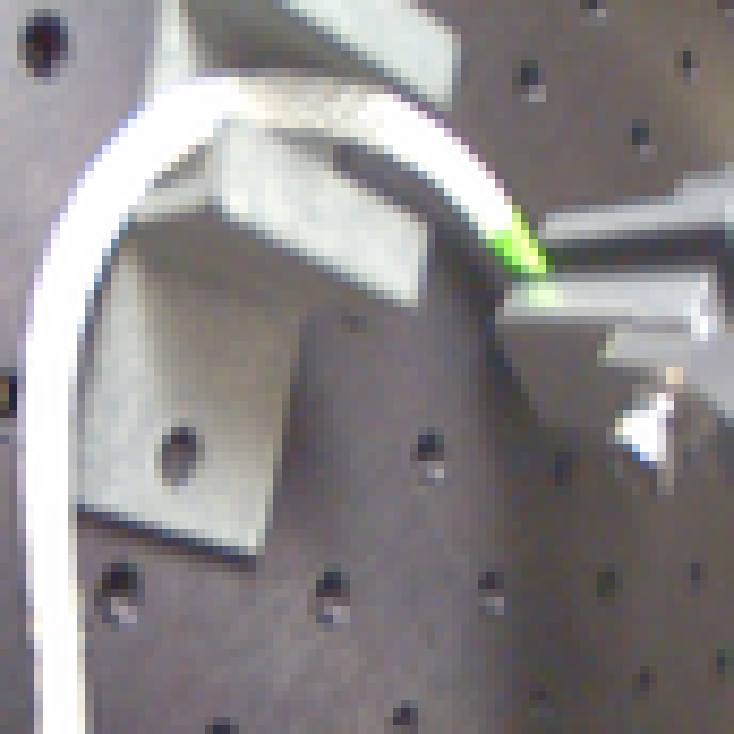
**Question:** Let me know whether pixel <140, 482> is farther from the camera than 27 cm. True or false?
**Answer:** false

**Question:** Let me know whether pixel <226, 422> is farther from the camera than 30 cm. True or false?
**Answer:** false

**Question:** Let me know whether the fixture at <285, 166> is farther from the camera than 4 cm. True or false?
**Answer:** true

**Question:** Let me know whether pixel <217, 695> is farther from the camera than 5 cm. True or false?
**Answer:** true

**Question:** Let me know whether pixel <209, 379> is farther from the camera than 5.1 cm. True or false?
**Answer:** true

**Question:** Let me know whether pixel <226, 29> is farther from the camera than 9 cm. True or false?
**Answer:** true

